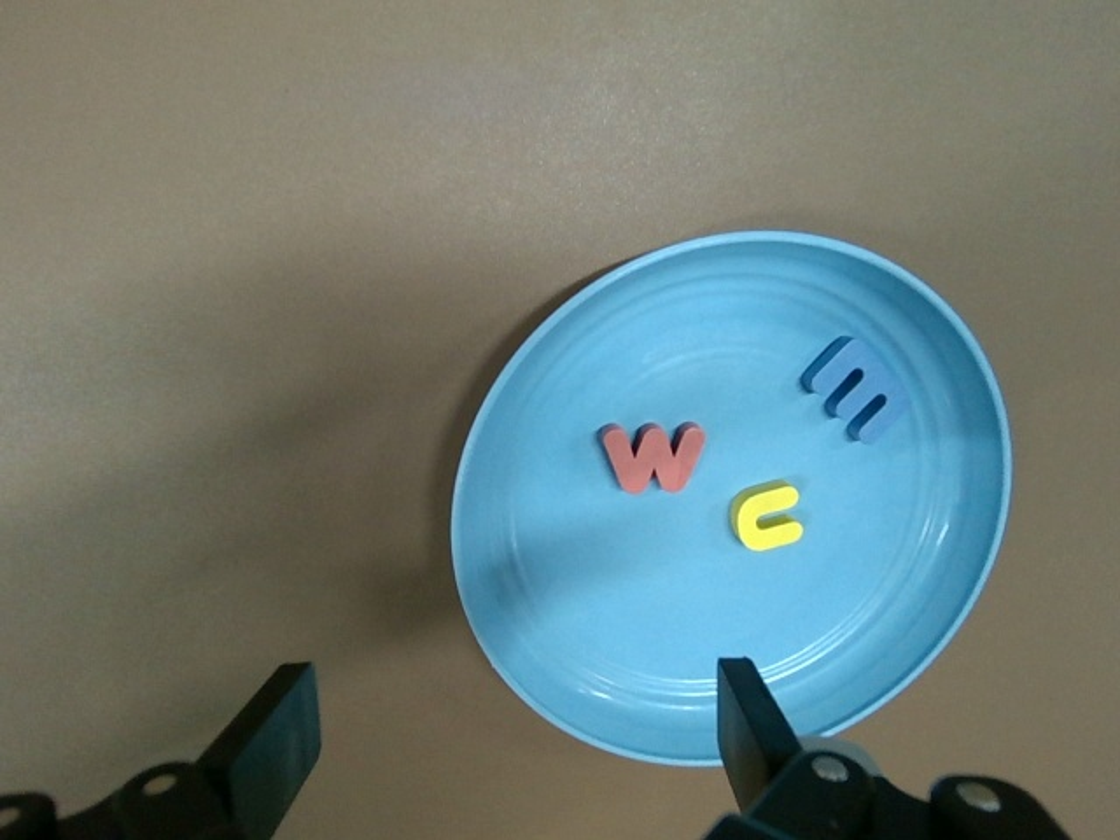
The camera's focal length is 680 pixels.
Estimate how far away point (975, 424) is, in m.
0.236
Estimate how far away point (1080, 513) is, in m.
0.275
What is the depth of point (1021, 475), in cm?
26.6
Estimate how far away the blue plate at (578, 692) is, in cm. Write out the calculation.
Actual size ≈ 19.3 cm
Opposite edges: (453, 567), (1006, 425)
Size in the image = √((1006 - 453)² + (567 - 425)²) = 571 px
Depth = focal length × actual size / size in the image = 680 × 19.3 / 571 = 23.0 cm
